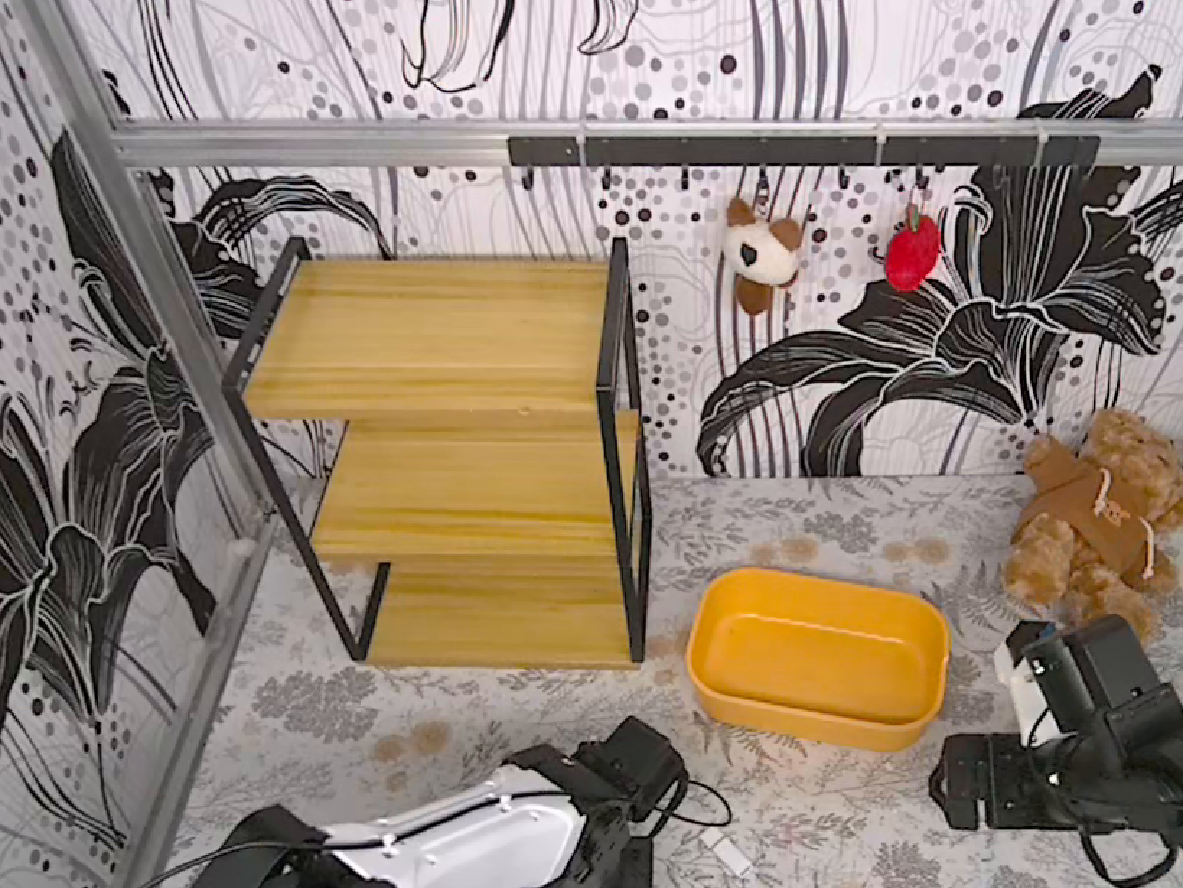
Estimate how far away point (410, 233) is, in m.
1.030
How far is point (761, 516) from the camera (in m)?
1.208
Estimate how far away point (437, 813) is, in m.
0.574
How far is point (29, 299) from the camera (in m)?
0.858
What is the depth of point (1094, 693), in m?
0.632
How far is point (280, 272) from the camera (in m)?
0.888
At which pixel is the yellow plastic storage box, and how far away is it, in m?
(833, 660), 1.097 m
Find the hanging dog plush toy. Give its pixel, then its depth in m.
(763, 251), 0.958 m
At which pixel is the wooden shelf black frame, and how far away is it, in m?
(498, 488), 0.883 m
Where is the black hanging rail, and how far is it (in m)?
(525, 150), 0.923 m
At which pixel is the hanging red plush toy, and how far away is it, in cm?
(912, 249), 96.4 cm
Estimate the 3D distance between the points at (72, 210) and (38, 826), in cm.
52.7
